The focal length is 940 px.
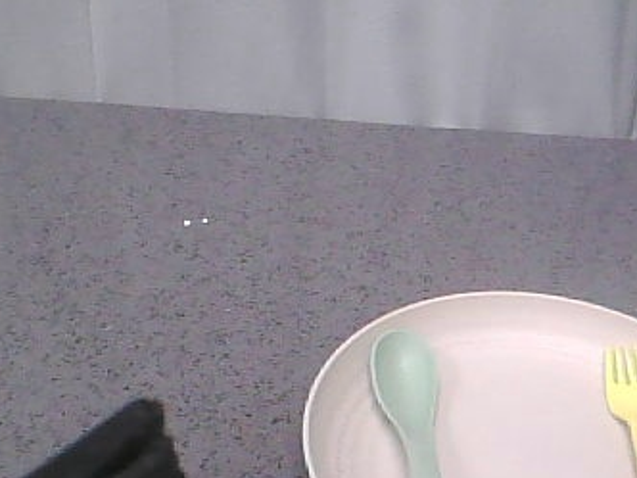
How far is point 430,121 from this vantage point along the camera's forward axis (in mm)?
791

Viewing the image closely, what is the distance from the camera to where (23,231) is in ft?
2.031

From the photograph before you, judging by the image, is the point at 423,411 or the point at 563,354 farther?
the point at 563,354

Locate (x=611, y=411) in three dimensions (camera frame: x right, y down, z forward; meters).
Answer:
(0.150, 0.089, 0.469)

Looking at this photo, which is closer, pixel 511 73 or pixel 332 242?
pixel 332 242

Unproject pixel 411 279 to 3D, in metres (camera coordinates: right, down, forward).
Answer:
(0.058, 0.025, 0.583)

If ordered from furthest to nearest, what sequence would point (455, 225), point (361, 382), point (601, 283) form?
point (455, 225)
point (601, 283)
point (361, 382)

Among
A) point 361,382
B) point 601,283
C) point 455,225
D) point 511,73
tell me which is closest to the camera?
point 361,382

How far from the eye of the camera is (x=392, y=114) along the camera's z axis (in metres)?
0.790

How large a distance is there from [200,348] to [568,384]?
7.85 inches

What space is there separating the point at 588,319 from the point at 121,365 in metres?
0.251

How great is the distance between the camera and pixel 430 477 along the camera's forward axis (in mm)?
416

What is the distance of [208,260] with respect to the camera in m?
0.596

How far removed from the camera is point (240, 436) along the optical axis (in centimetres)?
46.2

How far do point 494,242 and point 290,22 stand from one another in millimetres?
254

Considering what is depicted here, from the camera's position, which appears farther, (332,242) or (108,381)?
(332,242)

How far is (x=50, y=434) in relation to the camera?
1.513 ft

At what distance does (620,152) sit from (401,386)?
384mm

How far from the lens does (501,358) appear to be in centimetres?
50.5

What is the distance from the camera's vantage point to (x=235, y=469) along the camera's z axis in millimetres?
443

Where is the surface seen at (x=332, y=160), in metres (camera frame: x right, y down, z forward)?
(0.011, -0.060, 0.725)

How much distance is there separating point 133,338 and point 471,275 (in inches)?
8.19

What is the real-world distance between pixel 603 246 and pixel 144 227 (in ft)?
1.001
